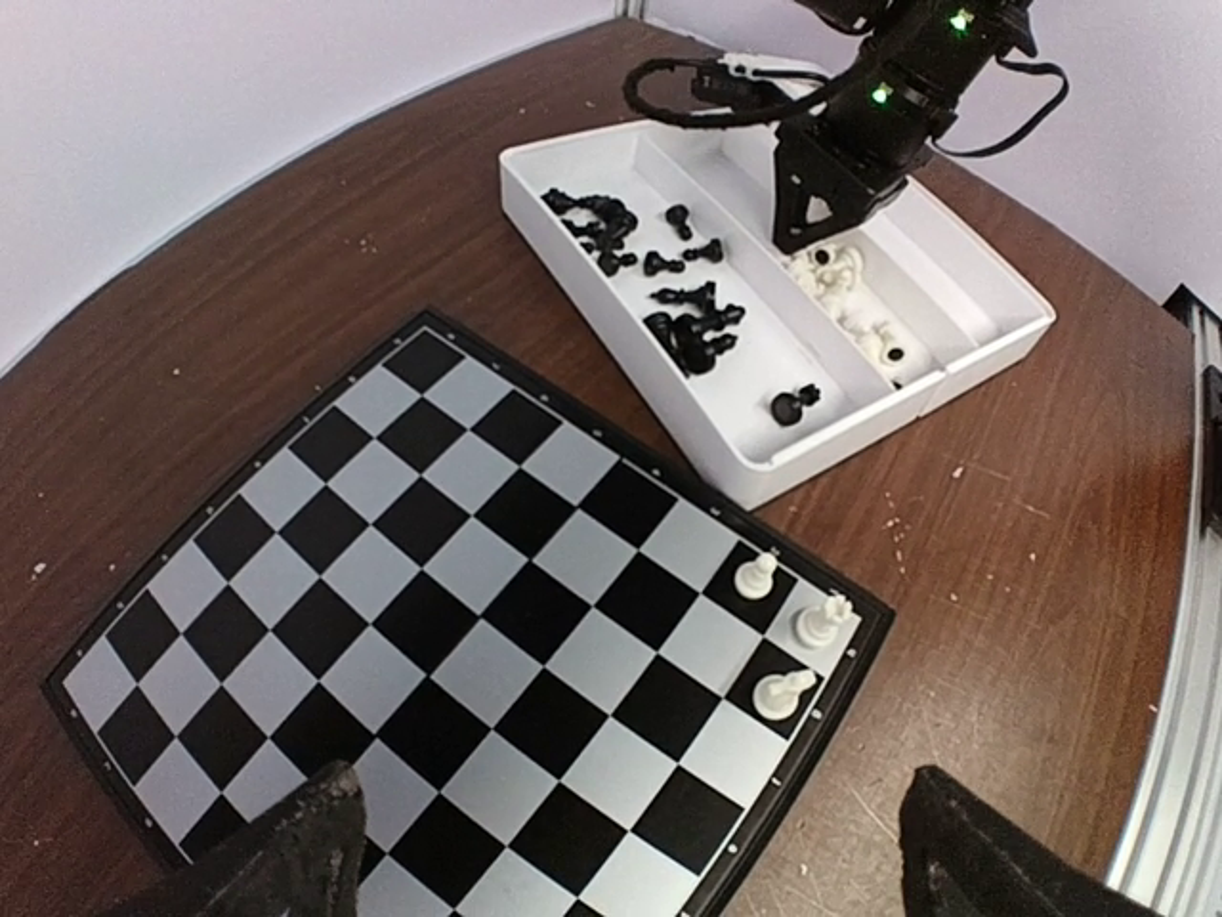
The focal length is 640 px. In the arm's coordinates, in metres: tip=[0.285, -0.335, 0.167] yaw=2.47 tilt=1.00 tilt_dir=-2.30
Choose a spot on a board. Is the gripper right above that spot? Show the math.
Board: pixel (442, 575)
Spot straight below the gripper: (601, 829)
Offset right in the picture ≈ -0.068 m
Offset up in the picture ≈ 0.097 m
Picture right, in the arm's axes = (cos(yaw), sin(yaw)) = (cos(2.47), sin(2.47)) = (-0.783, 0.622)
Picture up, in the arm's axes = (-sin(yaw), cos(yaw)) = (-0.622, -0.783)
Move = offset right × picture right + offset up × picture up = -0.068 × (-0.783, 0.622) + 0.097 × (-0.622, -0.783) = (-0.007, -0.118) m
New position = tip + move = (0.285, -0.335) + (-0.007, -0.118) = (0.278, -0.453) m
Distance to move = √((-0.007)² + (-0.118)²) = 0.118 m
Lined up (within 0.02 m)? 0.118 ≥ 0.02, so no
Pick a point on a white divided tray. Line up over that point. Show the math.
White divided tray: pixel (955, 287)
Spot straight below the gripper: (601, 829)
Offset right in the picture ≈ 0.243 m
Offset up in the picture ≈ 0.329 m
Picture right, in the arm's axes = (cos(yaw), sin(yaw)) = (cos(2.47), sin(2.47)) = (-0.783, 0.622)
Picture up, in the arm's axes = (-sin(yaw), cos(yaw)) = (-0.622, -0.783)
Move = offset right × picture right + offset up × picture up = 0.243 × (-0.783, 0.622) + 0.329 × (-0.622, -0.783) = (-0.395, -0.106) m
New position = tip + move = (0.285, -0.335) + (-0.395, -0.106) = (-0.110, -0.441) m
Distance to move = √((-0.395)² + (-0.106)²) = 0.409 m
Lined up already (within 0.02 m)? 0.409 ≥ 0.02, so no
